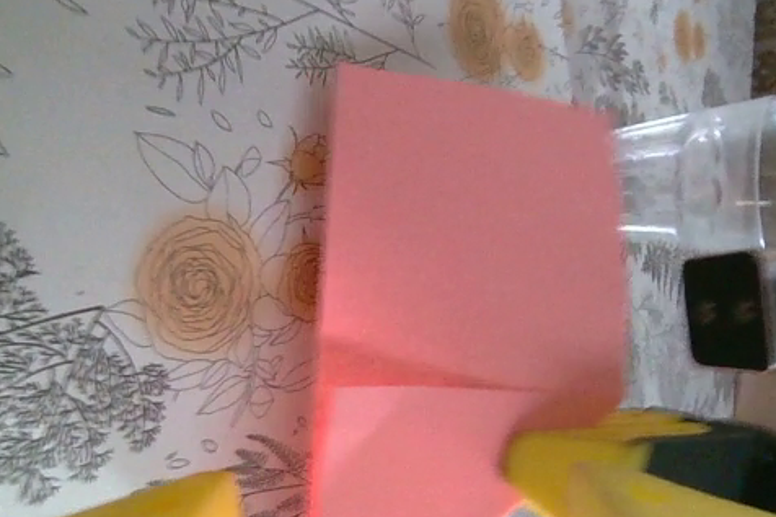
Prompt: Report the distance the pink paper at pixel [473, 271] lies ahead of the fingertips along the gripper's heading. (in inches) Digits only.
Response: 4.1

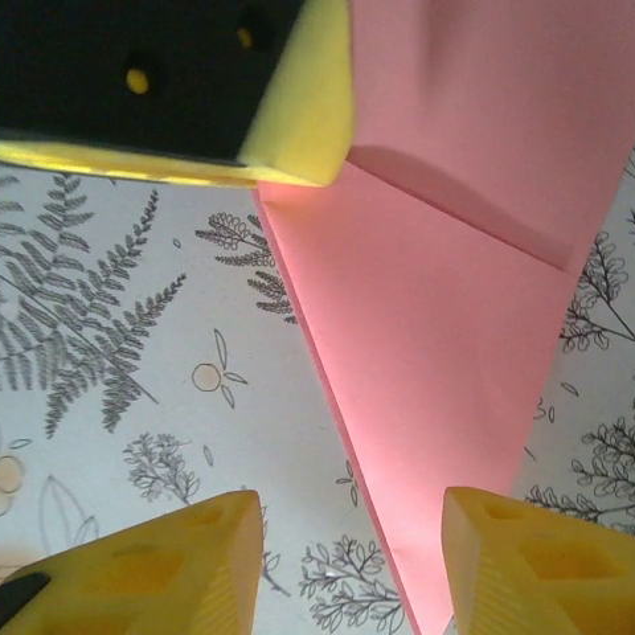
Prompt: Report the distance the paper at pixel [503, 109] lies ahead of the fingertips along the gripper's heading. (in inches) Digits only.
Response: 3.4

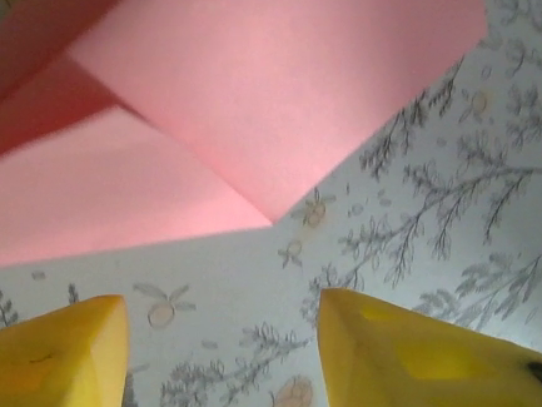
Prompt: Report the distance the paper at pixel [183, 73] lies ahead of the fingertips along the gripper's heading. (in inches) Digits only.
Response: 1.9

